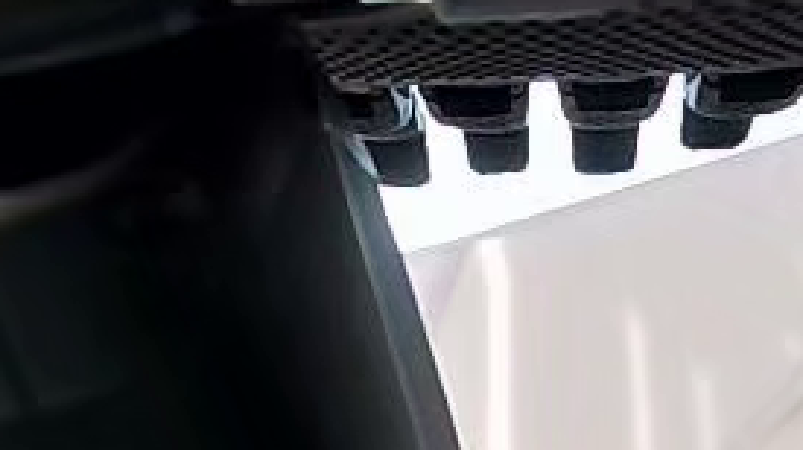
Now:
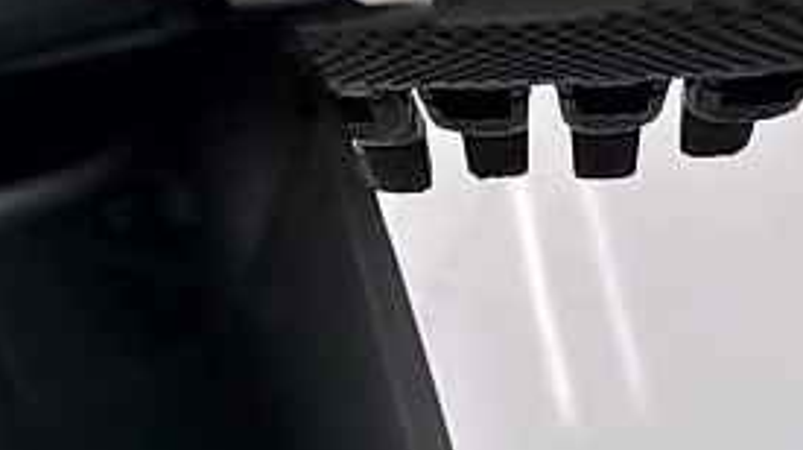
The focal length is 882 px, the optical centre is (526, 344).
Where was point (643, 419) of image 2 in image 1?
out of view
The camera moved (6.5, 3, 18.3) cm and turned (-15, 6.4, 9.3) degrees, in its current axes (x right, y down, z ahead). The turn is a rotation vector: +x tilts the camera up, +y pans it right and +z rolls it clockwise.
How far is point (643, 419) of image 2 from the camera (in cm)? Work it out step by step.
Same point in image 1: out of view, so can't triangulate
Depth by eye ≈ 72.9 cm
